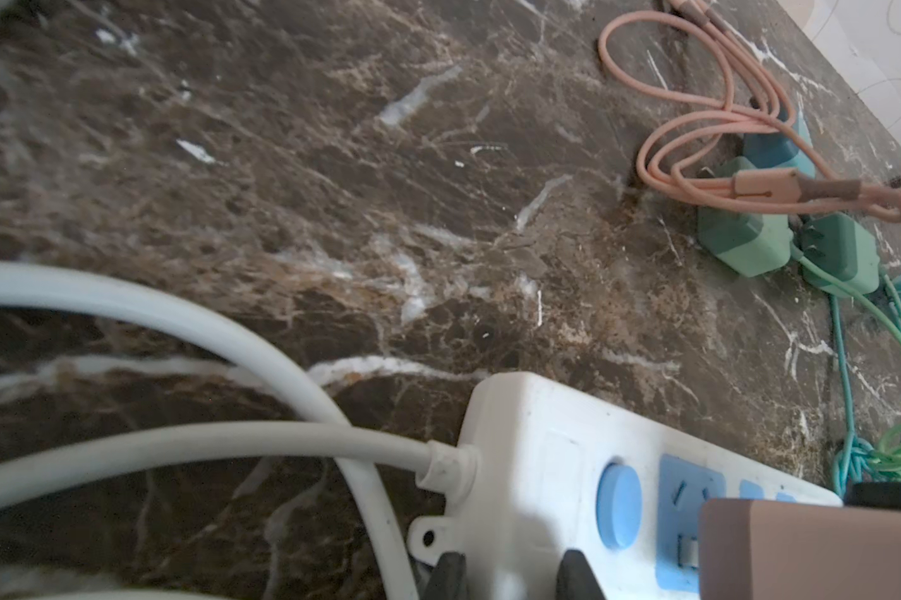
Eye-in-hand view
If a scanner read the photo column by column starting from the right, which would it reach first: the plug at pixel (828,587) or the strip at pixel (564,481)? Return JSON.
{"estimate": "the plug"}
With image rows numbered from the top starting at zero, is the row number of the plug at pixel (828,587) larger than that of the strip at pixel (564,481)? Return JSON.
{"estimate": "yes"}
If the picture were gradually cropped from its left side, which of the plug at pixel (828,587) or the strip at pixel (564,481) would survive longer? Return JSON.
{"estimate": "the plug"}
